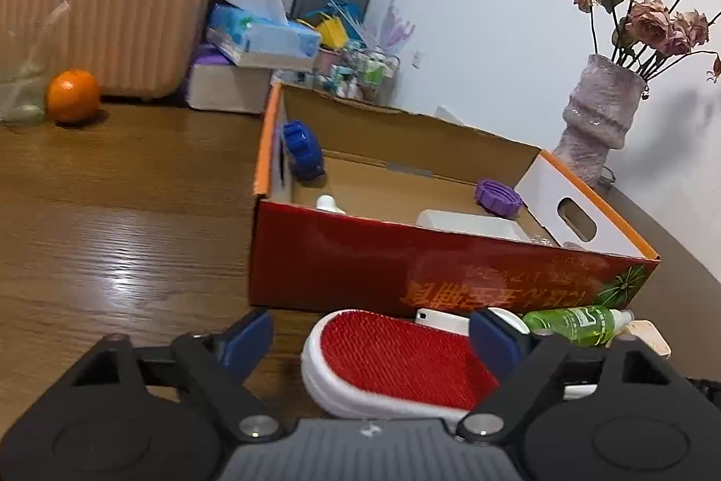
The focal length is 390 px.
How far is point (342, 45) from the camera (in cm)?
225.6
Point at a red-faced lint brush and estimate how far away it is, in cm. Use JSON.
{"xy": [401, 360], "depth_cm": 16.7}
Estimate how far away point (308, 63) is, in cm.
42.8
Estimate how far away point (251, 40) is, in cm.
36.7
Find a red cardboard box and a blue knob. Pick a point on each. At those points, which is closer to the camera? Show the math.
Red cardboard box: at (426, 277), depth ≈ 21.2 cm
Blue knob: at (303, 148), depth ≈ 31.0 cm
Depths: 21.2 < 31.0
Closer: red cardboard box
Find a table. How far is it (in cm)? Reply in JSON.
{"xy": [91, 226], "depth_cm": 20.7}
